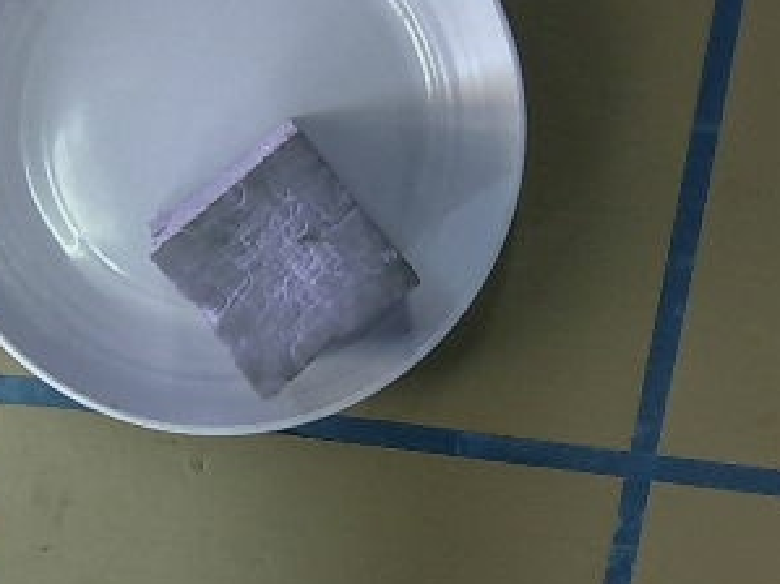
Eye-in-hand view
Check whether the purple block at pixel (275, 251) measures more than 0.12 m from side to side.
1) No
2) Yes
1
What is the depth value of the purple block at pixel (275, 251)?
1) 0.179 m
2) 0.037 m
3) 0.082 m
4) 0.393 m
4
